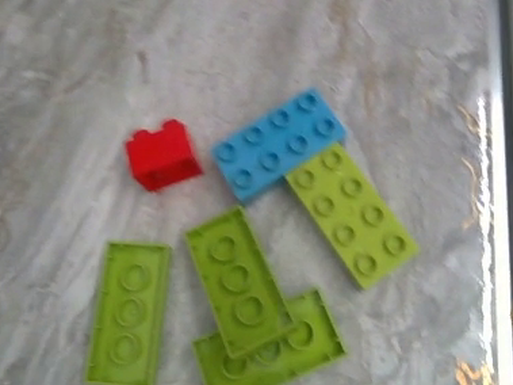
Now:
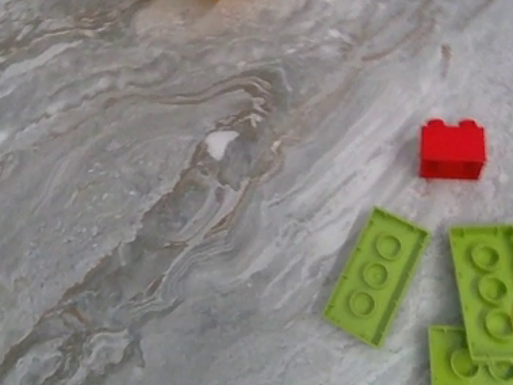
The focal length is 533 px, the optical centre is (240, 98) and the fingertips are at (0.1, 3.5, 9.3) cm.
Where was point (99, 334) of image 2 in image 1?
out of view
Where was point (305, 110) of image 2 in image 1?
[18, 166]
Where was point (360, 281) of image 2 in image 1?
[116, 326]
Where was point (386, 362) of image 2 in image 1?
out of view
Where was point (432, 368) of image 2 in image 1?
[206, 382]
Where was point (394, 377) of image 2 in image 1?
out of view
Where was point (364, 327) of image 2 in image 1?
[134, 372]
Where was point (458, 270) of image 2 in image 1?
[201, 273]
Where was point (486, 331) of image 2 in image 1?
[240, 322]
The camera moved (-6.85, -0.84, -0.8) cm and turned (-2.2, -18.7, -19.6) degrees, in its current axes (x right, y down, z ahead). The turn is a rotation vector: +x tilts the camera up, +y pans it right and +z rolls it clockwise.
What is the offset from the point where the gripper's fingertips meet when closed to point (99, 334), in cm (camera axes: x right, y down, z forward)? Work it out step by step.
Same point in image 1: out of view, so can't triangulate
Depth by eye ≈ 30.6 cm
Right of the camera = (x - centre x) * depth / focal length = (99 - 240) * 30.6 / 533 = -8.1 cm
Down from the camera = (y - centre y) * depth / focal length = (334 - 98) * 30.6 / 533 = 13.5 cm
From the fingertips = (right, down, depth) - fingertips = (-8.1, 13.5, 30.6) - (0.1, 3.5, 9.3) = (-8.2, 10.0, 21.3) cm
Between the fingers? no
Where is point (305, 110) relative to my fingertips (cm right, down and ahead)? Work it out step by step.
Same point in image 1: (18, 166)
Lens distortion: small
Without the rotation = (18, 166) rotated by (2.2, 18.7, 19.6) degrees = (195, 97)
Shift in x = 195 - 305 = -110 px
Pixels from centre = 195 - 240 = -45 px
Depth = (focal length * move right - pixels from centre * move ahead) / shift = (533 * (-6.85) - (-45) * (-0.8)) / (-110) = (-3651.05 - 36) / (-110) = -3687.05 / (-110) = 33.5 cm
Right of the camera = (x - centre x) * depth / focal length = (305 - 240) * 33.5 / 533 = 4.1 cm
Down from the camera = (y - centre y) * depth / focal length = (110 - 98) * 33.5 / 533 = 0.8 cm
From the fingertips = (right, down, depth) - fingertips = (4.1, 0.8, 33.5) - (0.1, 3.5, 9.3) = (4.0, -2.7, 24.2) cm
Between the fingers? no
